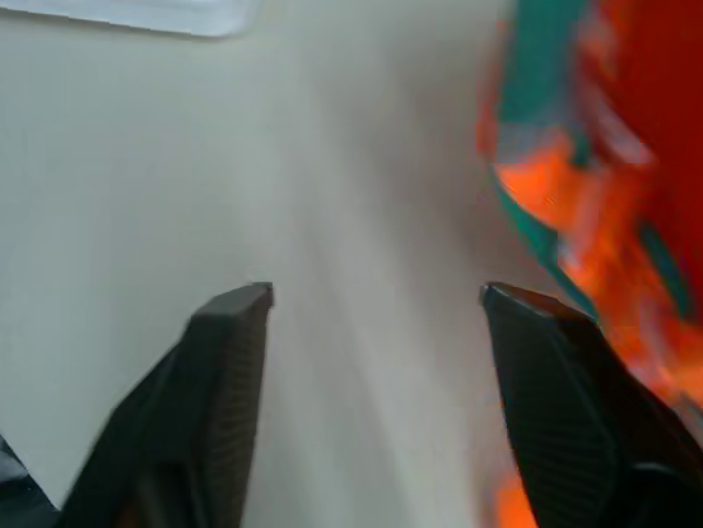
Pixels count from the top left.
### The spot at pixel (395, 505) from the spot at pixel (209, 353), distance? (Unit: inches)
4.5 inches

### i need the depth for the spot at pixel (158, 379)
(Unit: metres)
About 0.066 metres.

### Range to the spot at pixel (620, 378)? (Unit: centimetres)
The camera is 6.4 centimetres from the spot at pixel (620, 378).

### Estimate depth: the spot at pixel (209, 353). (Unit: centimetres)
Looks like 6.8 centimetres.

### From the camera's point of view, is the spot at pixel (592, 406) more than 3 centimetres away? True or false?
true

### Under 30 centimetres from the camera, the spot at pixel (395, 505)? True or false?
true

